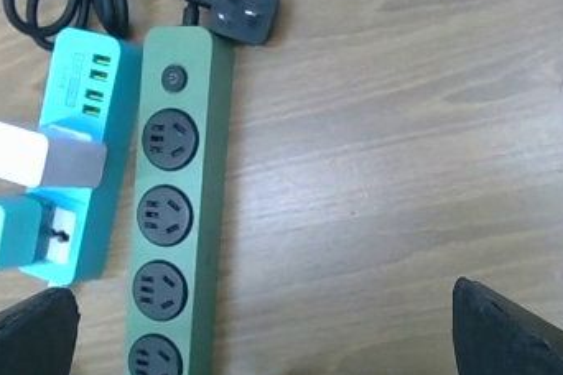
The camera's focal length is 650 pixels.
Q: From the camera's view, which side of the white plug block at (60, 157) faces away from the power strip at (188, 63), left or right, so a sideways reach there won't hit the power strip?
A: Left
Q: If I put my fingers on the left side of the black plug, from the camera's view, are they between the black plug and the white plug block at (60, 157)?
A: Yes
